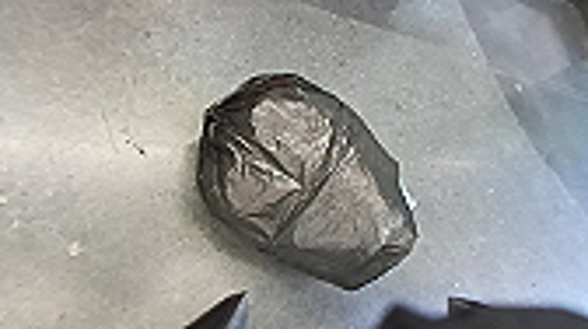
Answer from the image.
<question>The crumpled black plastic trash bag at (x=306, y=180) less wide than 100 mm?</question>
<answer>No</answer>
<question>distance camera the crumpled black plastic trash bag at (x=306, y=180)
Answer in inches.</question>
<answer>17.7</answer>
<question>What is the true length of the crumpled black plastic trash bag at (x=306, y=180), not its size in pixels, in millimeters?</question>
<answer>366</answer>
